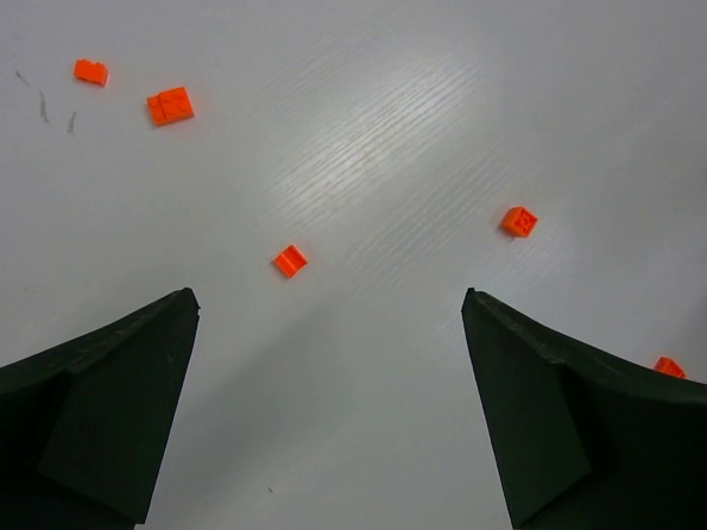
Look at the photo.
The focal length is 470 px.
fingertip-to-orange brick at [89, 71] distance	0.225 metres.
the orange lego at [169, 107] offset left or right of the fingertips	Left by 0.099 metres.
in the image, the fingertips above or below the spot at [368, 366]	Above.
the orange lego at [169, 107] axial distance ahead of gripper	0.158 metres.
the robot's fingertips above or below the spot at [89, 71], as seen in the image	Below.
